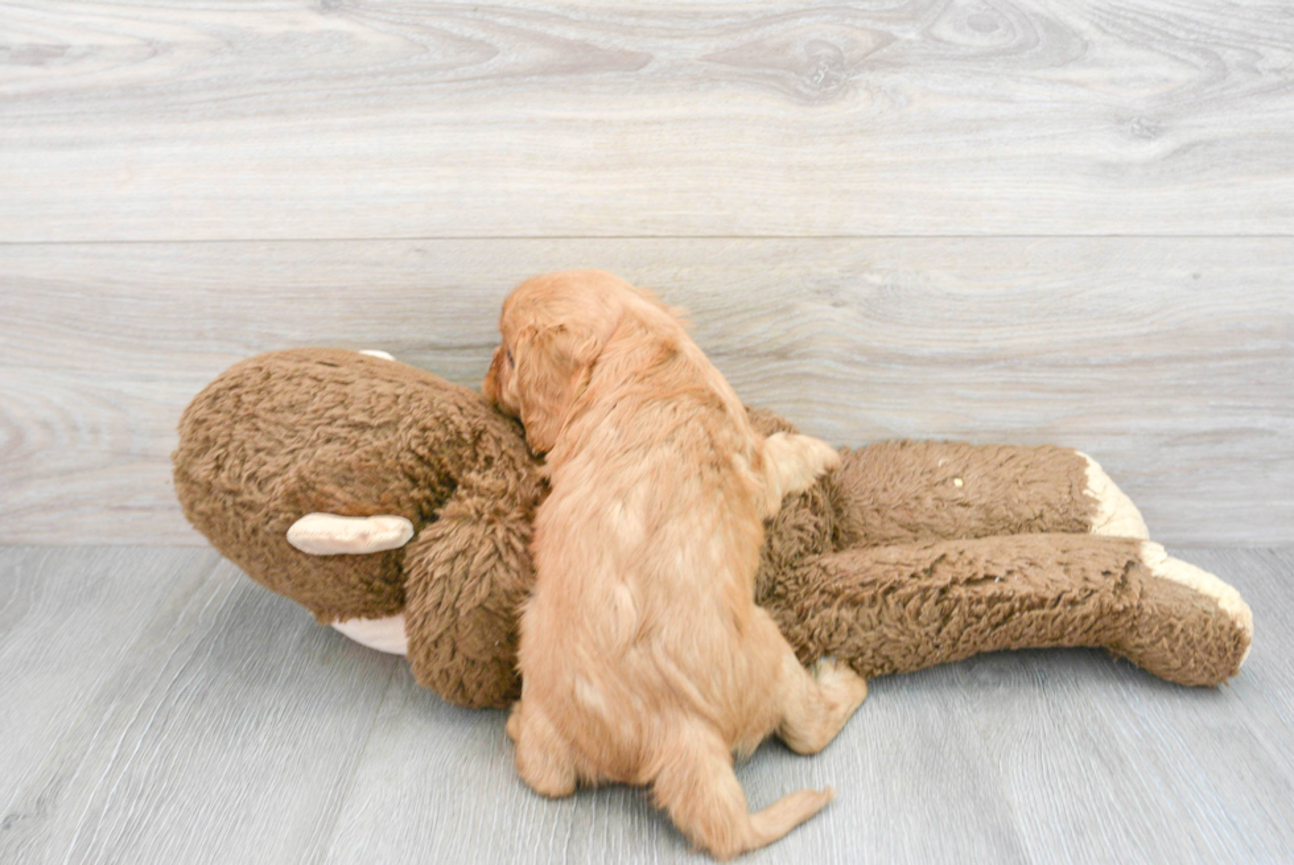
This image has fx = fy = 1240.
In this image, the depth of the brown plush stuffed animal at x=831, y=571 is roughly 26in.
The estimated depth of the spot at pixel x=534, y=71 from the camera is 27in.
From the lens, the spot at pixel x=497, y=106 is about 27in away.
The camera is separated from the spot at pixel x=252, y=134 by 27in.
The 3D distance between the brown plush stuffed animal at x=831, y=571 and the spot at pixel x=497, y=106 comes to 12in.
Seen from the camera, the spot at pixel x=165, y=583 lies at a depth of 31in.
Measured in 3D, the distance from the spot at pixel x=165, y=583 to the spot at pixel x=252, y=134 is 11in.
